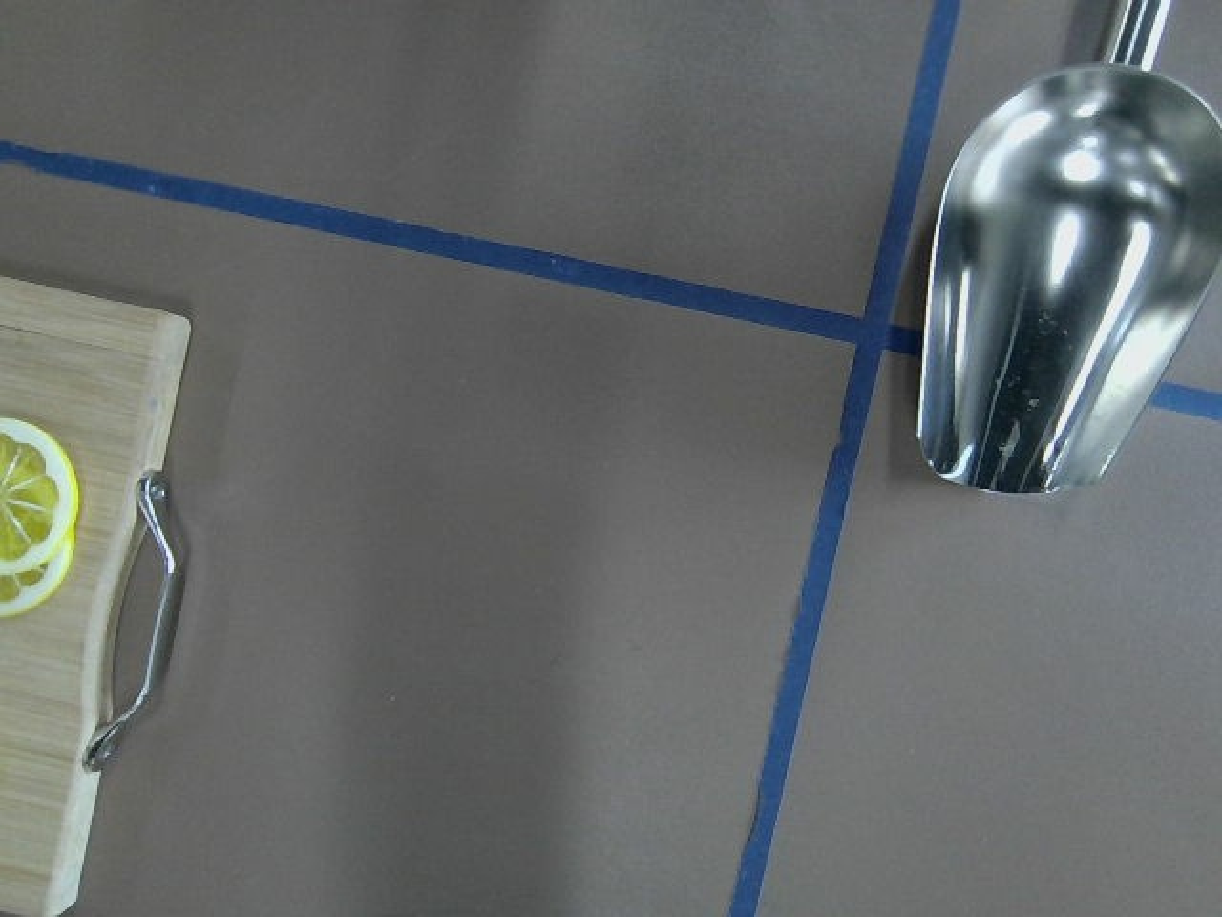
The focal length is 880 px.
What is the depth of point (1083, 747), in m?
0.339
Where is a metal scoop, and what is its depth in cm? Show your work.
Pixel: (1079, 220)
Edges: (1055, 490), (1093, 64)
Span in pixels = √((1093 - 1055)² + (490 - 64)²) = 428 px
True span ≈ 14.6 cm
Depth = focal length × true span / span in pixels = 880 × 14.6 / 428 = 30.0 cm
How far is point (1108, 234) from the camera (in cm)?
30.7
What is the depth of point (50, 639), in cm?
33.7
